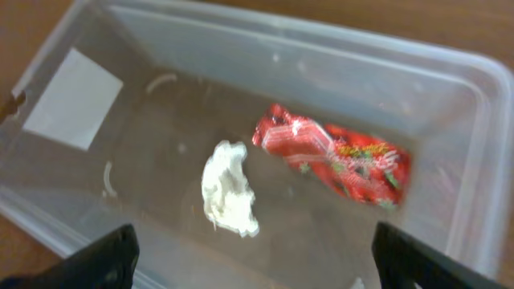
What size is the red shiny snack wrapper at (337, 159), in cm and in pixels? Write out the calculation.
Actual size ≈ 13.6 cm
Edges: (255, 131), (407, 183)
Size in pixels = √((407 - 255)² + (183 - 131)²) = 161 px
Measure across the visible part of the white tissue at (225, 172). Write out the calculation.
Actual size ≈ 7.9 cm
Edges: (221, 141), (233, 231)
Size in pixels = √((233 - 221)² + (231 - 141)²) = 91 px
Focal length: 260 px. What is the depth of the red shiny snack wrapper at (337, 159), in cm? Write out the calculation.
Distance = focal length × actual size / size in pixels = 260 × 13.6 / 161 = 22.0 cm
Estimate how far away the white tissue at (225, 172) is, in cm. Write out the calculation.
Distance = focal length × actual size / size in pixels = 260 × 7.9 / 91 = 22.6 cm
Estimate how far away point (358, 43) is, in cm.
16.1
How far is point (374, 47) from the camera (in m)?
0.16
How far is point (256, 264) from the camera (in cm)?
22.2
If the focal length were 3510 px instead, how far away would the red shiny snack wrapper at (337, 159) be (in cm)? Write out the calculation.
Distance = focal length × actual size / size in pixels = 3510 × 13.6 / 161 = 296.5 cm
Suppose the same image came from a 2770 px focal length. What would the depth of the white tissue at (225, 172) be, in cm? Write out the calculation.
Distance = focal length × actual size / size in pixels = 2770 × 7.9 / 91 = 240.5 cm
